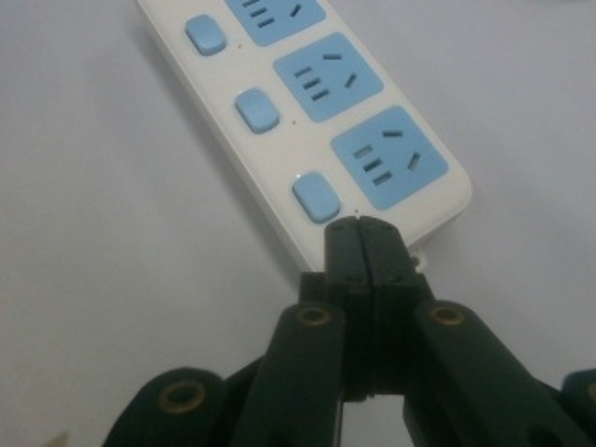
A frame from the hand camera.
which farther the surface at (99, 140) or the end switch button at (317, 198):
The surface at (99, 140).
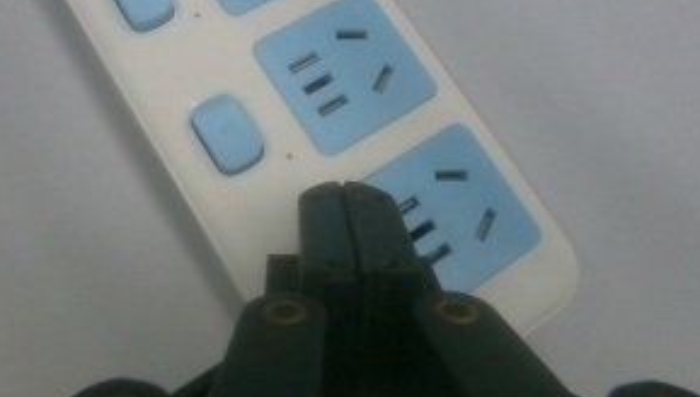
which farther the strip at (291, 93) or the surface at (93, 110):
The surface at (93, 110).
